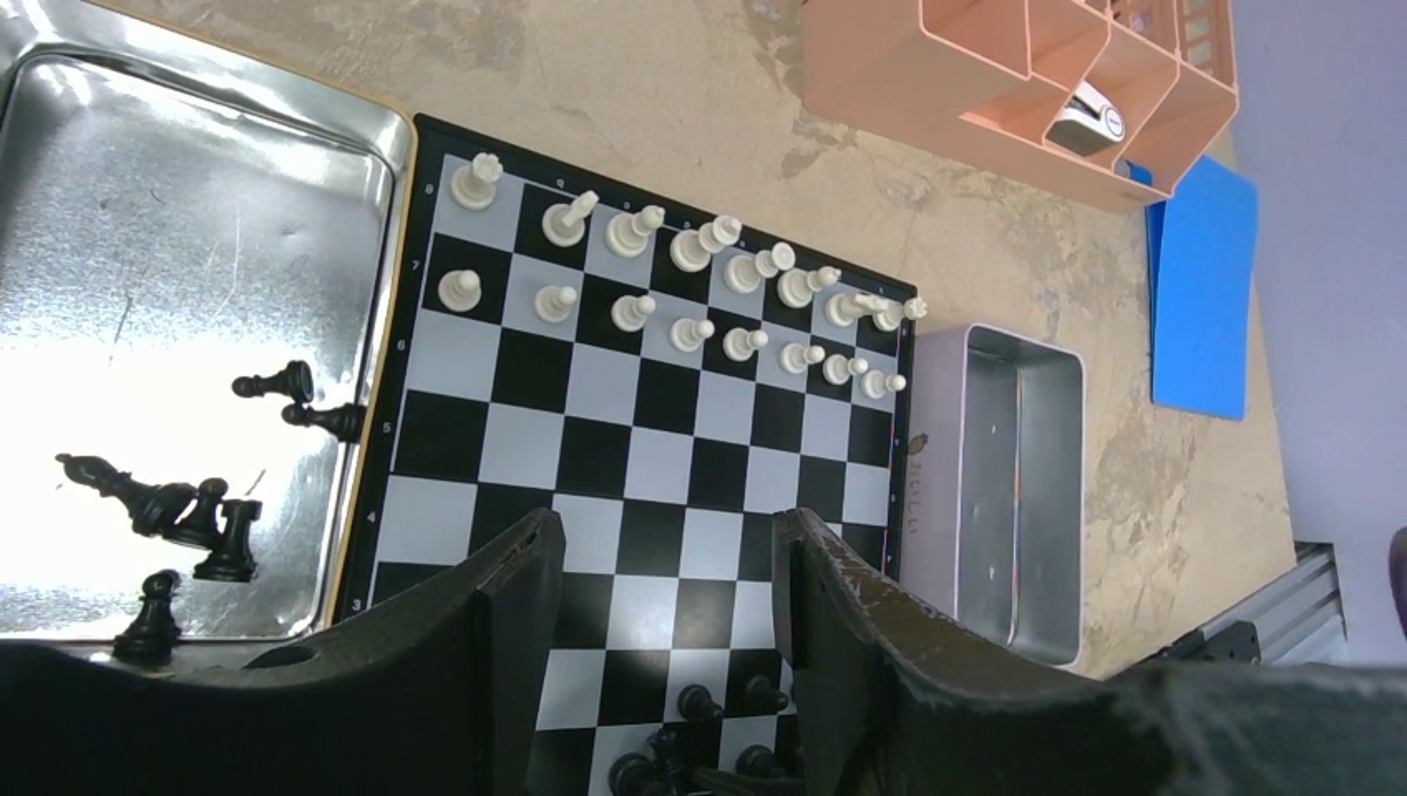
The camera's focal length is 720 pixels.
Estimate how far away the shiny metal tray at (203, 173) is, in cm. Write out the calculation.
Real size ≈ 20.1 cm
Opposite edges: (206, 45), (206, 637)
Size in the image = 637 - 45 = 592 px
Depth = focal length * real size / size in the image = 720 * 20.1 / 592 = 24.4 cm
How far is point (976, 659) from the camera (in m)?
0.07
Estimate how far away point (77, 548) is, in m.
0.23
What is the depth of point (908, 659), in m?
0.07
